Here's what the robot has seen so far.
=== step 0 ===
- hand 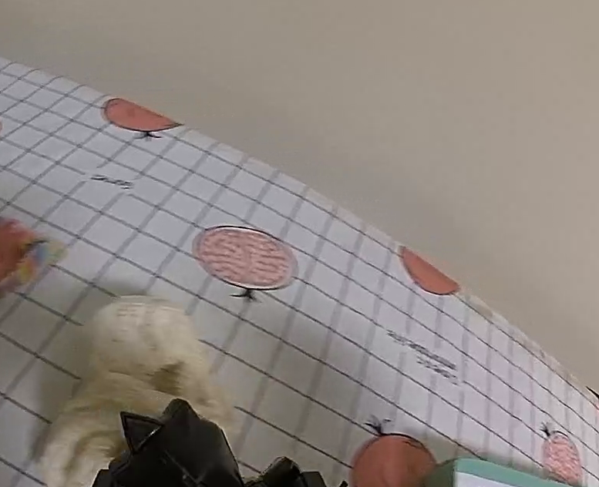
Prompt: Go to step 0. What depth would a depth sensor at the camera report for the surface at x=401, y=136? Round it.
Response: 42 cm.

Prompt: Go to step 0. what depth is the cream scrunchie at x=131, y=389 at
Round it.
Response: 18 cm.

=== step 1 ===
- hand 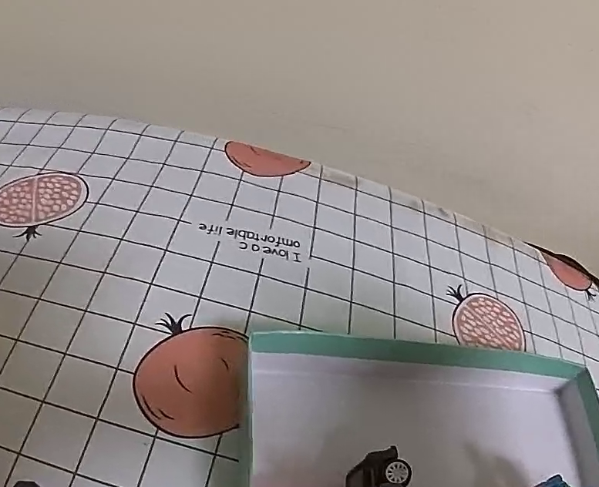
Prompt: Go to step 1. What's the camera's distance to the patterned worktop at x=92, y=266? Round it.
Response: 26 cm.

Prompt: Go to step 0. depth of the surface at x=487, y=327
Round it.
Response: 41 cm.

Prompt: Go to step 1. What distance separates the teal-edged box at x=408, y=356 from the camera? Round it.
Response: 24 cm.

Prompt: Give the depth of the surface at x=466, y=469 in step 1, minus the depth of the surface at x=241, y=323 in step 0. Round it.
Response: -6 cm.

